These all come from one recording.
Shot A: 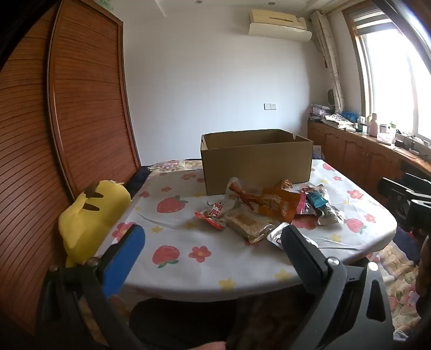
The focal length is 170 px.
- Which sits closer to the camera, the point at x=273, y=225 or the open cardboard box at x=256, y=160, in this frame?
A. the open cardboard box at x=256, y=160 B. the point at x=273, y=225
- B.
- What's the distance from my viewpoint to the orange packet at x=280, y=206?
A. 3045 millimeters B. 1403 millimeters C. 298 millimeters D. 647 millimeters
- C.
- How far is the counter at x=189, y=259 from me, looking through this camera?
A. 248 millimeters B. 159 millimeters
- A.
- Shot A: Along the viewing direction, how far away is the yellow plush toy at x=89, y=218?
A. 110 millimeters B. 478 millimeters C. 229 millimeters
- B.
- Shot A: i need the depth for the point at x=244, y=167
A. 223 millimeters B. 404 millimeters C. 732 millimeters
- B.
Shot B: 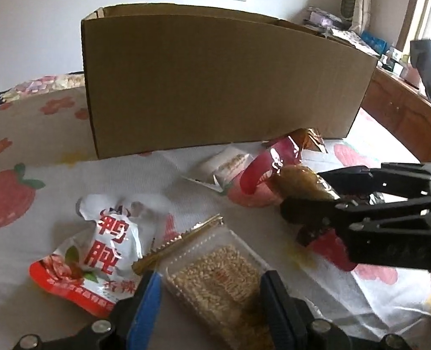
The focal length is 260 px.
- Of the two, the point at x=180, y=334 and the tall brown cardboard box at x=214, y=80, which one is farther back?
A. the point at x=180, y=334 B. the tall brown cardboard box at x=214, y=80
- B.
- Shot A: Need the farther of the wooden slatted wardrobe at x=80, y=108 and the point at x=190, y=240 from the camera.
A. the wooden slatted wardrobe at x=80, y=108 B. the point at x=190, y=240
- A.
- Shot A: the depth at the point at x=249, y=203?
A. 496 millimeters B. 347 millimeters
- B.
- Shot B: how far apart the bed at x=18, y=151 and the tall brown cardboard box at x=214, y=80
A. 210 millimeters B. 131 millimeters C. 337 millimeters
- A.
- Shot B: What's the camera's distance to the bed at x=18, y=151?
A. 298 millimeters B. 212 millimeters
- B.
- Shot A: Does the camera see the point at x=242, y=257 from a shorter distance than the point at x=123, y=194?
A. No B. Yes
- B.
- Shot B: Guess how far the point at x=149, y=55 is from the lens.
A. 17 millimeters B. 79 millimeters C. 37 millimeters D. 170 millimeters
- D.
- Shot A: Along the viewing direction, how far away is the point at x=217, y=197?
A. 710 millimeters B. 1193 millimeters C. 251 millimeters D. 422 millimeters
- D.
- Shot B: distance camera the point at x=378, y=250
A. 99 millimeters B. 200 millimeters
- A.
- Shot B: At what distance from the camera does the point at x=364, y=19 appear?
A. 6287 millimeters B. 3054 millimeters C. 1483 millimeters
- C.
